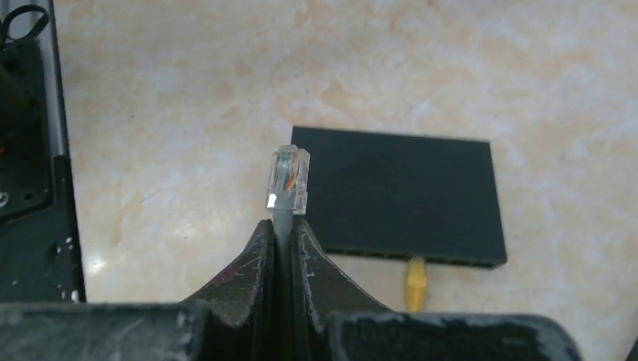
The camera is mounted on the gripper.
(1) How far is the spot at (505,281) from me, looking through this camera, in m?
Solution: 0.293 meters.
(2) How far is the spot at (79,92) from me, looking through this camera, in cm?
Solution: 36.2 centimeters.
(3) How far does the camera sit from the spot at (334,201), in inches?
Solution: 11.5 inches.
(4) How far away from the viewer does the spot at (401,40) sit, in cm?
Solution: 40.6 centimeters.
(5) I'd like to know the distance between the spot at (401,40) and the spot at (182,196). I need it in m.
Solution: 0.266 meters.
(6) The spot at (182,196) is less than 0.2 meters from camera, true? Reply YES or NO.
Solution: NO.
